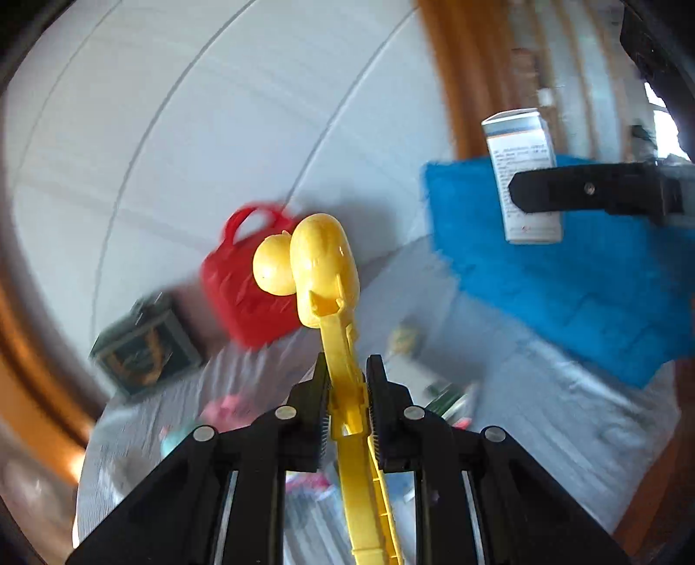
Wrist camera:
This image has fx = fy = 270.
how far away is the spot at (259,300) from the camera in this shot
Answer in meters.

around 0.526 m

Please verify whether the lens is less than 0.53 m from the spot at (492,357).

yes

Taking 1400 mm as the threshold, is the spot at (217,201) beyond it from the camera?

no

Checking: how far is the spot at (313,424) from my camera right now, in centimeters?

around 7.2 cm

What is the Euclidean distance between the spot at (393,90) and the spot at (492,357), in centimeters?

around 80.2 cm

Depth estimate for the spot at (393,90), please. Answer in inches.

around 25.8 in

